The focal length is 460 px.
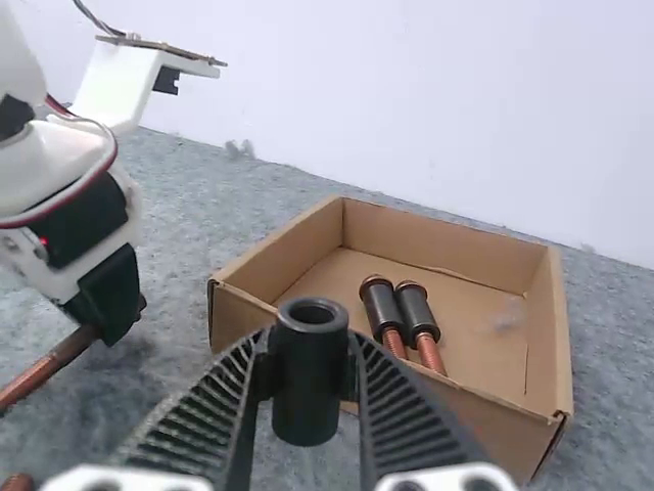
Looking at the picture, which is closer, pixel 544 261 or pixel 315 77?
pixel 544 261

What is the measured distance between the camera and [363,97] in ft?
1.48

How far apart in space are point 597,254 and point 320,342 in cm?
36.6

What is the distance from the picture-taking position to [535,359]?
0.750 feet

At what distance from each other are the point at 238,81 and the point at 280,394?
1.512 feet

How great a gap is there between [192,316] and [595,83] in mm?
342

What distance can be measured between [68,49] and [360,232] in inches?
20.99

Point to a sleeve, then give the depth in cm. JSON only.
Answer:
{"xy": [309, 368], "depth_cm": 11.3}

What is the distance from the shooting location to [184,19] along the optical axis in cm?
51.6

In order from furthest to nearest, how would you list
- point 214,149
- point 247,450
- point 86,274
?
point 214,149 → point 86,274 → point 247,450

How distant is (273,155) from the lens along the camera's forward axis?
0.52 m

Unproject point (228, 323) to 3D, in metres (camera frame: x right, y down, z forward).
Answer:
(-0.050, 0.036, 0.211)

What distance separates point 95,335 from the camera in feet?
0.65

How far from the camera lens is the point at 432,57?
0.41 metres

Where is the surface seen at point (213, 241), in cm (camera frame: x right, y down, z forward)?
(-9.1, -0.3, 33.6)

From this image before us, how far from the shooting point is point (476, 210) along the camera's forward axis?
436 mm

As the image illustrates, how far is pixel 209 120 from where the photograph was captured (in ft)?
1.80

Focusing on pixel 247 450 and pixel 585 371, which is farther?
pixel 585 371
